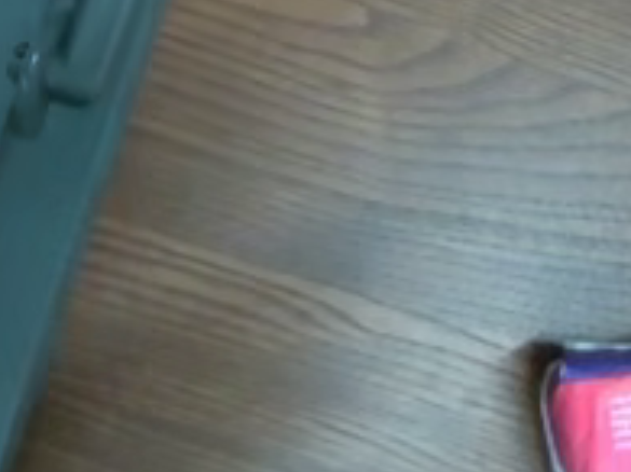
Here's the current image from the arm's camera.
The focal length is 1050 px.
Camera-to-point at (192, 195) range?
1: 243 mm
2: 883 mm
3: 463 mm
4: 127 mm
3

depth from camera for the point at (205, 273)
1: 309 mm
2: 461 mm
2

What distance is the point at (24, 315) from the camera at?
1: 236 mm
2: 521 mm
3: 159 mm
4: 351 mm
1

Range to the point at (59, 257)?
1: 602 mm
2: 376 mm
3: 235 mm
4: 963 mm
3

